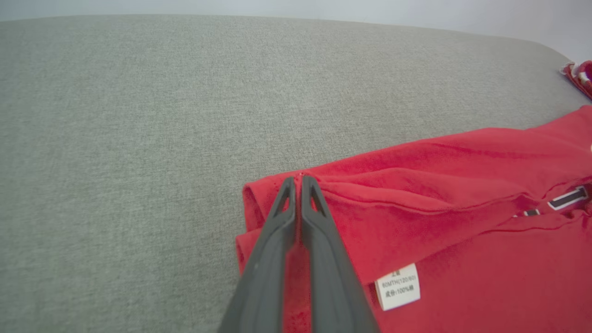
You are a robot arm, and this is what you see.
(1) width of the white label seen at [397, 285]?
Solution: 1.6 cm.
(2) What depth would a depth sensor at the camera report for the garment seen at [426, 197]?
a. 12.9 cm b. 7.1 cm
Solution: a
